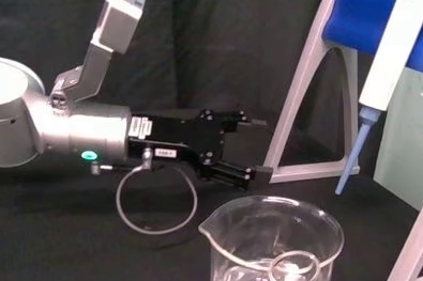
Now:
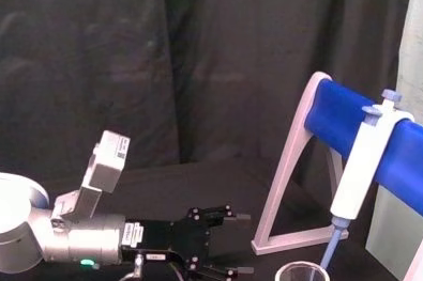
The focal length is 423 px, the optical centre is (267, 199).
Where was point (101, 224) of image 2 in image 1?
[106, 112]
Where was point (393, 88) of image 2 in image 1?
hidden
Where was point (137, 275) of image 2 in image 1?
[146, 168]
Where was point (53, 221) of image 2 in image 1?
[52, 99]
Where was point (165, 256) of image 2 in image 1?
[176, 153]
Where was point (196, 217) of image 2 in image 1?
[209, 118]
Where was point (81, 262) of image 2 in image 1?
[83, 154]
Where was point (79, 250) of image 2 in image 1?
[81, 139]
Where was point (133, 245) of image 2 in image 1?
[141, 137]
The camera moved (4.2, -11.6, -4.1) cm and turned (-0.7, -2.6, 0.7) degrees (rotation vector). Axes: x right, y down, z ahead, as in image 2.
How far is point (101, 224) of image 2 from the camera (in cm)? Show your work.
Match in image 1: (106, 112)
Lens distortion: small
Corrected for the turn = (106, 112) rotated by (0.7, 2.6, -0.7) degrees = (126, 110)
Disparity in y = 110 - 224 = -114 px
Pixels from centre = 110 - 199 = -89 px
Depth = (focal length * move down - pixels from centre * move ahead) / disparity = (423 * (-11.6) - (-89) * (-4.1)) / (-114) = (-4906.8 - 364.9) / (-114) = -5271.7 / (-114) = 46.2 cm
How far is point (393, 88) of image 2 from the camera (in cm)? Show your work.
Match in image 1: hidden, so can't triangulate
Depth: about 92.6 cm
